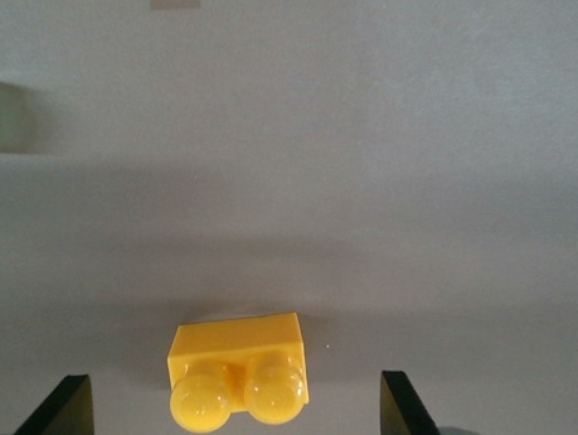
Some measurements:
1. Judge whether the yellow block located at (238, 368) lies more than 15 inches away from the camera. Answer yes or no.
No.
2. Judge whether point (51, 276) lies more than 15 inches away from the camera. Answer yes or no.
No.
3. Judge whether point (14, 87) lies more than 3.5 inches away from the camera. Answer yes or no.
Yes.
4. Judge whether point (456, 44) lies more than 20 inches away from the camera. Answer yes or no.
No.
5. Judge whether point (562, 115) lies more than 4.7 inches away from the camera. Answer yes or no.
Yes.
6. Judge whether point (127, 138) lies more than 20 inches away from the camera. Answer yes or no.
No.
